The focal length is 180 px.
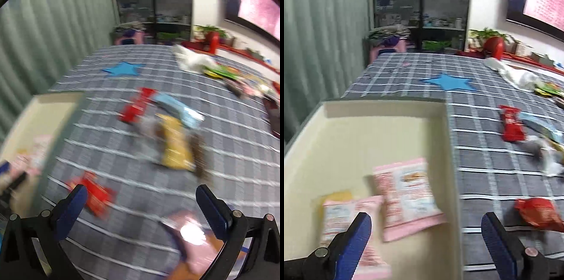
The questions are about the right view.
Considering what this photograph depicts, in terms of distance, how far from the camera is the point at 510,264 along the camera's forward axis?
5.8cm

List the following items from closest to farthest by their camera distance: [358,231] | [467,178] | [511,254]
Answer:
[511,254]
[358,231]
[467,178]

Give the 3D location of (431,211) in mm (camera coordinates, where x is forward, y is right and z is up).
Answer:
(149, 6, -62)

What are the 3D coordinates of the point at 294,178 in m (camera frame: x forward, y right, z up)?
(0.186, -0.163, -0.041)

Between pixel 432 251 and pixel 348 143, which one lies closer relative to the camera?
pixel 432 251

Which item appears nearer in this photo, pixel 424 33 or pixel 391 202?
pixel 391 202

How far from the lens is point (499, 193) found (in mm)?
185

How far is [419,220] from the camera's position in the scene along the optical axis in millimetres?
145

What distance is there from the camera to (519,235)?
145mm

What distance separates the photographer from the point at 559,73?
5.722 ft

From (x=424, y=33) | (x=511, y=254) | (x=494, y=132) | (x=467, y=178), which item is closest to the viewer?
(x=511, y=254)

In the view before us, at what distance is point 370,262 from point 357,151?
14.5cm

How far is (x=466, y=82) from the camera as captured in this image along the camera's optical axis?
0.408 meters

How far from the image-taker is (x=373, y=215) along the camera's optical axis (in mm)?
154

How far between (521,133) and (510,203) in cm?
12.0

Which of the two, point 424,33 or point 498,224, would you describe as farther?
point 424,33

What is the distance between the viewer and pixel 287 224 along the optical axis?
0.140 metres

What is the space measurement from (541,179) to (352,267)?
232 millimetres

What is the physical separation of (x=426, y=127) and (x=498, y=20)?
2120 mm

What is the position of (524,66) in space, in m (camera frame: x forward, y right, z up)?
(1.771, 1.142, 0.895)

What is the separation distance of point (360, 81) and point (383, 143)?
0.773 ft

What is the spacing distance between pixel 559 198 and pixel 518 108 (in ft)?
0.672

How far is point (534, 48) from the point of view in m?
1.815
